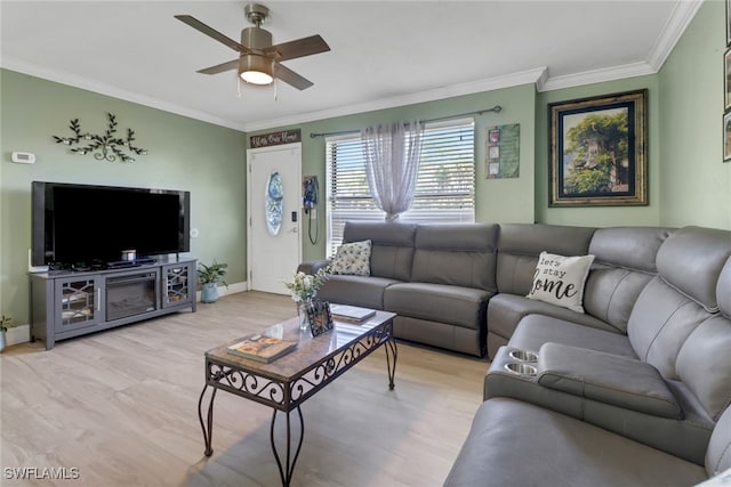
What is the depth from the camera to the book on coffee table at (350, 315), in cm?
227.6
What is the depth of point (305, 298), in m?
1.987
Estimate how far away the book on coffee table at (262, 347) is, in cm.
164.0
